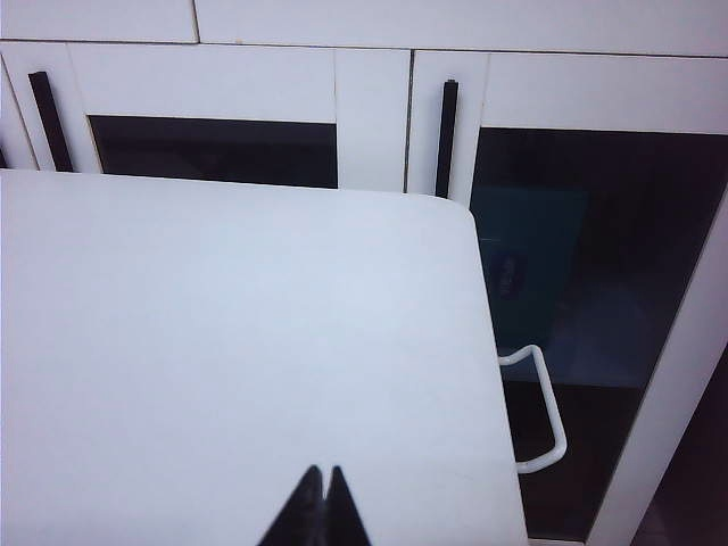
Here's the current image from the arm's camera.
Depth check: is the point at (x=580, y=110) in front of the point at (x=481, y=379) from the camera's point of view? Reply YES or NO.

NO

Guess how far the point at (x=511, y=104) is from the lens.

Its depth is about 0.500 m.

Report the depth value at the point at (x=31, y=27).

It's 0.490 m away.

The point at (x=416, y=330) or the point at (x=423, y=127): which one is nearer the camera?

Closer: the point at (x=416, y=330)

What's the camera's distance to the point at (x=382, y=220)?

I'd estimate 0.440 m.

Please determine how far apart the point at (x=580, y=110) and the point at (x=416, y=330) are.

I get 0.319 m.

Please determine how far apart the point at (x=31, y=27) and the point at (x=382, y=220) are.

Estimated: 0.385 m.

